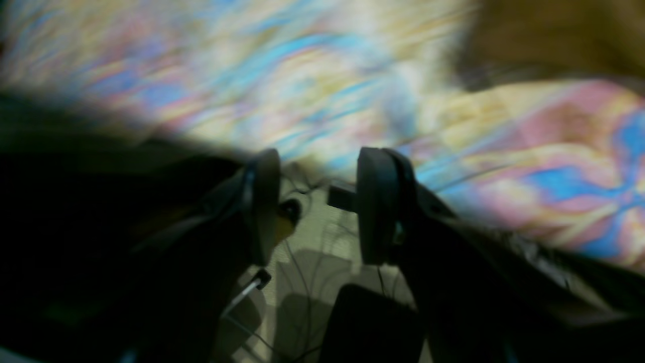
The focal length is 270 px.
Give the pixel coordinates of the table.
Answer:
(312,70)

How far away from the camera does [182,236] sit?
0.218ft

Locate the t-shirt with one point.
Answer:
(549, 35)

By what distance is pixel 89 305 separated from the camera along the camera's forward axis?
0.047 meters
